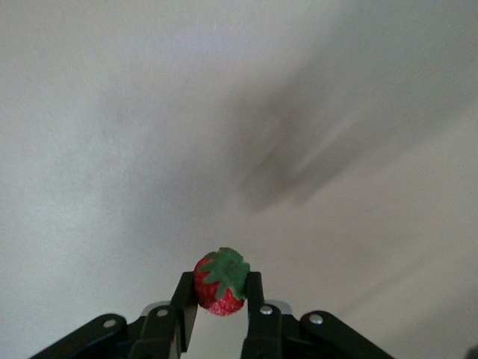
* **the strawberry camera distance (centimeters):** 14
